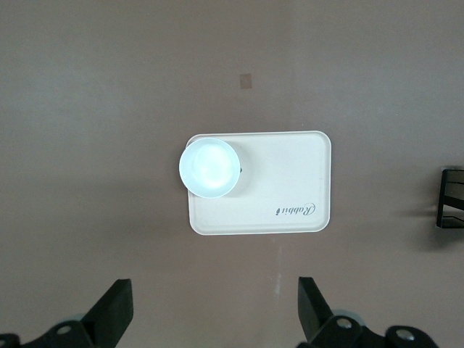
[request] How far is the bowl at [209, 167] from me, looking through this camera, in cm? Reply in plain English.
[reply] The bowl at [209, 167] sits 58cm from the camera.
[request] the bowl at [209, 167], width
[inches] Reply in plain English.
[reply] The bowl at [209, 167] has a width of 5in.
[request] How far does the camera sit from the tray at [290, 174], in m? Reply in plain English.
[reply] In camera coordinates, the tray at [290, 174] has a depth of 0.60m.
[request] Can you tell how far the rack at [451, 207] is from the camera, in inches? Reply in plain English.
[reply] From the viewpoint of this photo, the rack at [451, 207] is 24in away.
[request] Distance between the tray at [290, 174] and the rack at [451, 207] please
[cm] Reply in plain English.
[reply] The direct distance between the tray at [290, 174] and the rack at [451, 207] works out to 36cm.
